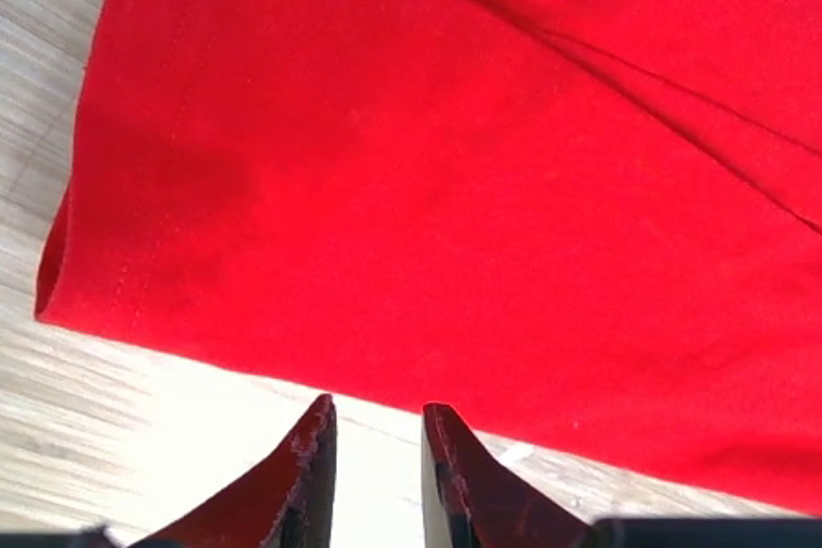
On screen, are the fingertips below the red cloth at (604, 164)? Yes
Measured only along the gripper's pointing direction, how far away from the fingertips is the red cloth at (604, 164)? 6.0 cm
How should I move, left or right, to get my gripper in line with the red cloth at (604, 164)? Right
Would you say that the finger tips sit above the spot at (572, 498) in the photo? Yes
